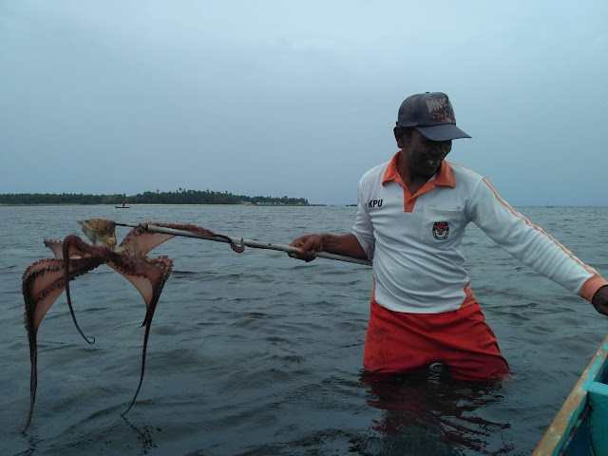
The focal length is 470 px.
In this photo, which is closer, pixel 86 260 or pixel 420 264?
pixel 86 260

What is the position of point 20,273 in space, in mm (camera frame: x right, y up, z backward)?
(-6055, -964, -9984)

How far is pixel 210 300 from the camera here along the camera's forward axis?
7.30 m

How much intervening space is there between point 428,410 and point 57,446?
247cm

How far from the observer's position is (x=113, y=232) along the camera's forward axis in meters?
2.71

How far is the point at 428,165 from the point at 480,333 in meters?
1.24

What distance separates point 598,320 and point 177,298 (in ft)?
19.7

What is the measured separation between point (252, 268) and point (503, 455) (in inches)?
324

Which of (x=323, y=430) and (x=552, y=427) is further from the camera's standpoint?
(x=323, y=430)

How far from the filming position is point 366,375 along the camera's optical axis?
395 cm

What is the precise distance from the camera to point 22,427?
325cm

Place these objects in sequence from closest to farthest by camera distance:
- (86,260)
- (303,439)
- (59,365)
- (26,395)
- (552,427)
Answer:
1. (552,427)
2. (86,260)
3. (303,439)
4. (26,395)
5. (59,365)

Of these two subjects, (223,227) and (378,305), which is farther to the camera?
(223,227)

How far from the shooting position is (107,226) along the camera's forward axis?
2641 mm

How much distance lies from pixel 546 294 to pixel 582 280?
218 inches

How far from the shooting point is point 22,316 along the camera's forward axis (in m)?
6.13

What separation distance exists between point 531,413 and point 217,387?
8.08ft

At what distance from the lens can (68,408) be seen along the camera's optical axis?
11.7 feet

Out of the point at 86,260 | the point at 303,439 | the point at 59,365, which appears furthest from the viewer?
the point at 59,365

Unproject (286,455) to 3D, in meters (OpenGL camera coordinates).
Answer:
(-0.11, -1.41, -2.89)

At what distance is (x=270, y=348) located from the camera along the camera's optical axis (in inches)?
197

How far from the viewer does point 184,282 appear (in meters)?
8.90

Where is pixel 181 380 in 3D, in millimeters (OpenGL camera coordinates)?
(-1070, -1336, -4098)
